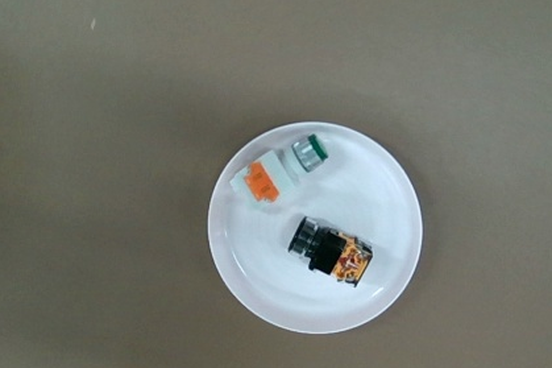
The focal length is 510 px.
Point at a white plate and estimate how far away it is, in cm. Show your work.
Pixel: (360, 191)
Edges: (208, 228), (422, 228)
Size in pixels = 422 - 208 = 214 px
Real size ≈ 18.4 cm
Depth = focal length * real size / size in pixels = 510 * 18.4 / 214 = 43.9 cm
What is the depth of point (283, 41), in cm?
41.6
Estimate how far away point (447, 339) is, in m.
0.46
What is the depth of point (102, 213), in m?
0.47
